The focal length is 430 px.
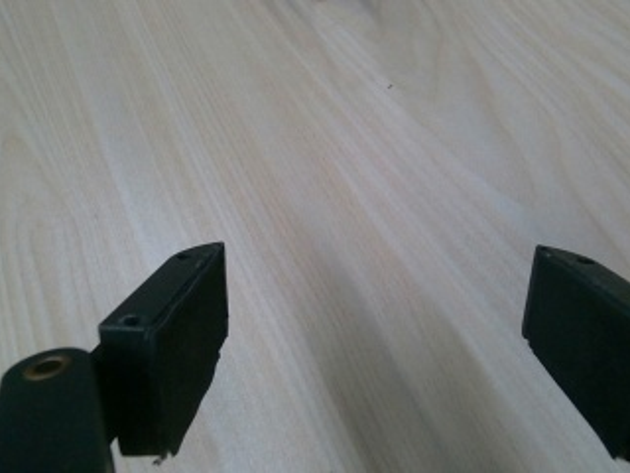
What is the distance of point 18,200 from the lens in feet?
0.606

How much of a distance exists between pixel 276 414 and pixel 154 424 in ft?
0.245

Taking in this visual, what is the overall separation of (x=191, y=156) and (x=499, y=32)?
13.8cm

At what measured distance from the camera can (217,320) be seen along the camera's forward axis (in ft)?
0.302

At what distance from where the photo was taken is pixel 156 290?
3.00 inches

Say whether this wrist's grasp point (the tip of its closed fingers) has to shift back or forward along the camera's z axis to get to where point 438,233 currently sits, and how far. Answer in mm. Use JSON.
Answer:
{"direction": "forward", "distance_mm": 37}

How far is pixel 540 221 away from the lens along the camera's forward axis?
14.4 centimetres

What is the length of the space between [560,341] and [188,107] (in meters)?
0.166

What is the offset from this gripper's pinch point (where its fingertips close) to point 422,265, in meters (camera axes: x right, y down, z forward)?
(0.023, 0.003, 0.034)

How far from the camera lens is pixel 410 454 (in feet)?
0.415

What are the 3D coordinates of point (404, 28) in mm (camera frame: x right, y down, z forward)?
(39, -90, 183)

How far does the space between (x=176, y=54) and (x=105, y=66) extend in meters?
0.035

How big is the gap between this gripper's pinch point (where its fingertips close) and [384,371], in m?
0.045

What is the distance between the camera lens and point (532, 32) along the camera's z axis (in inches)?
6.78

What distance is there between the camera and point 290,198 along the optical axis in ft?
0.536

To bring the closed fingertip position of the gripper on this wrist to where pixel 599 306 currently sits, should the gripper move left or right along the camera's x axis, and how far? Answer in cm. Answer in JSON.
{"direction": "right", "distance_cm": 3.6}

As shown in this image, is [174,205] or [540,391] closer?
[540,391]

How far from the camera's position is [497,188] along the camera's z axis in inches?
5.95

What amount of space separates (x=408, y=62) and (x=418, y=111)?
0.083ft

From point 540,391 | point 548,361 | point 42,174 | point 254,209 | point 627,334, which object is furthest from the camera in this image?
point 42,174

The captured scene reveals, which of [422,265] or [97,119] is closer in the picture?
[422,265]

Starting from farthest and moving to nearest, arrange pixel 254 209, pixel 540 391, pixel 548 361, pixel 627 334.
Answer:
pixel 254 209, pixel 540 391, pixel 548 361, pixel 627 334

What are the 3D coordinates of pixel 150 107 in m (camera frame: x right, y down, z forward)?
(-0.072, -0.057, 0.191)

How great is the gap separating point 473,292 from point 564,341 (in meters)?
0.058

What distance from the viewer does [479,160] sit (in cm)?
15.6

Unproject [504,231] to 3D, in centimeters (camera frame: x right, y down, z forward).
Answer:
(6.6, -0.2, 14.5)

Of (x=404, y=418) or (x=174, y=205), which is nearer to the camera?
(x=404, y=418)
